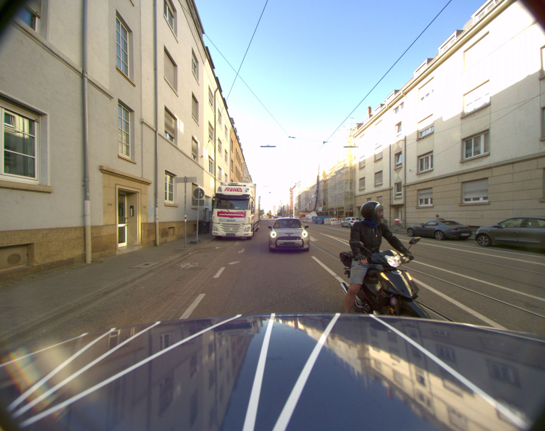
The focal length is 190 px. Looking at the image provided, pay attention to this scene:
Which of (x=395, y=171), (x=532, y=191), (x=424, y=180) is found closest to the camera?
(x=532, y=191)

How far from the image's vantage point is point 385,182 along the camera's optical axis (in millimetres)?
23489

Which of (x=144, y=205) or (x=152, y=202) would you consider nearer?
(x=144, y=205)

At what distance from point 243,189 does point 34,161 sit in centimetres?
824

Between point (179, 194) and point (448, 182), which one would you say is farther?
point (448, 182)

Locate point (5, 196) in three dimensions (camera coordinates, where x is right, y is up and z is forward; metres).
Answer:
(-5.42, 0.43, 3.88)

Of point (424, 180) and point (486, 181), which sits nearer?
point (486, 181)

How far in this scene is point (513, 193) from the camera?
11.4 meters

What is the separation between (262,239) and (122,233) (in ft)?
25.7

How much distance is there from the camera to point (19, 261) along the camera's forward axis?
166 inches

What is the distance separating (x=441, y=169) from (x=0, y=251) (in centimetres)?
2346

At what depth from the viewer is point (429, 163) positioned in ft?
56.4

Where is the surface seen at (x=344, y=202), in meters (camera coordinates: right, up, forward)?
(11.46, 2.38, 30.89)

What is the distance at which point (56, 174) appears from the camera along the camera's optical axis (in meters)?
4.83

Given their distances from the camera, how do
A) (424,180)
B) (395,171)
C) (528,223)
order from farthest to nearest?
(395,171) → (424,180) → (528,223)

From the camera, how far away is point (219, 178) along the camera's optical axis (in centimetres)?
2288

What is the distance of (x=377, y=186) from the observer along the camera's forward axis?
25.2m

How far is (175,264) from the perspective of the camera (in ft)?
21.7

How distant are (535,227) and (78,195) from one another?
16.5 m

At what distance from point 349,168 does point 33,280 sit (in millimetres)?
33171

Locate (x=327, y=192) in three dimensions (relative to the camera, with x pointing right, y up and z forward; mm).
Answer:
(12687, 5821, 44835)

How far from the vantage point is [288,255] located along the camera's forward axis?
26.2 ft

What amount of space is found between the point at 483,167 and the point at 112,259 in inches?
832
